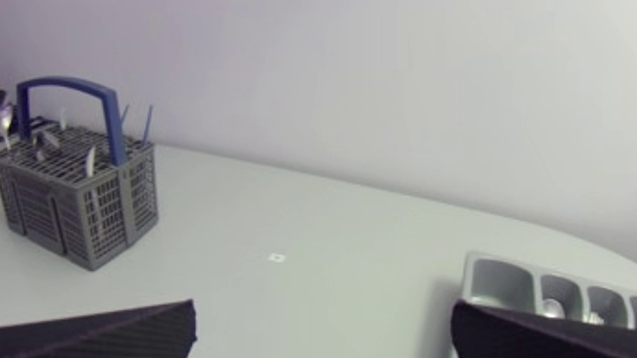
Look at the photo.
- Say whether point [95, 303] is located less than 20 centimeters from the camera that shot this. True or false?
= false
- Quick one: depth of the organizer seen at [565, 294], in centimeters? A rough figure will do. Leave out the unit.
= 43
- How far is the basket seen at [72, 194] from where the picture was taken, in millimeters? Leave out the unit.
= 410
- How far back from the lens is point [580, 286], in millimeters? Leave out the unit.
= 412
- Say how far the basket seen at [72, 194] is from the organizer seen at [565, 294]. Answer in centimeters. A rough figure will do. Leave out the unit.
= 58
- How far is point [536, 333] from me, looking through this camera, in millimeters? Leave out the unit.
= 63
